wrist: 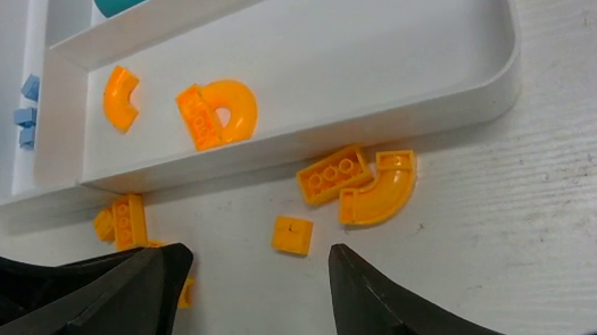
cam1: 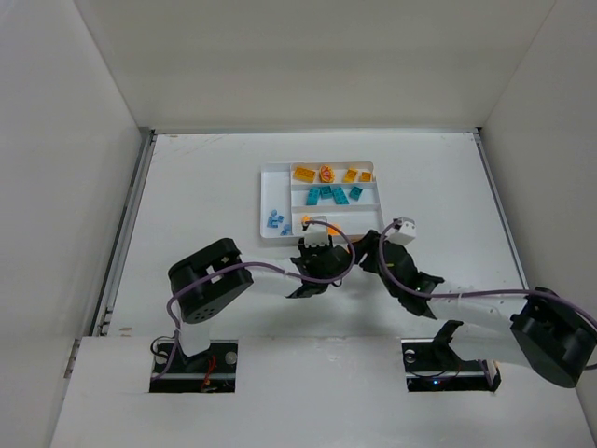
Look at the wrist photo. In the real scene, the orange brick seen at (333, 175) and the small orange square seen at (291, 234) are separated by 1.3in, point to point.
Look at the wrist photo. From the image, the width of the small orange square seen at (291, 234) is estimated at 0.7in.
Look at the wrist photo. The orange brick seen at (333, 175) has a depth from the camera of 8.2in.
